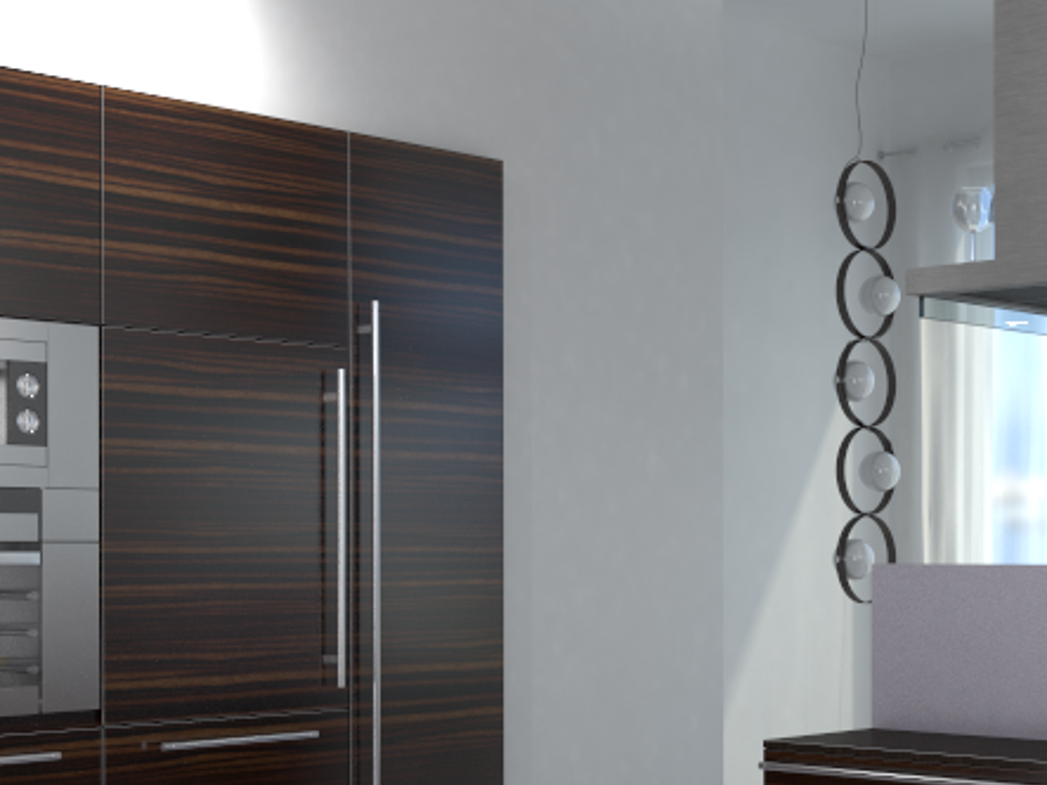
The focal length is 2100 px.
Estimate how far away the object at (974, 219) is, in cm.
573.6
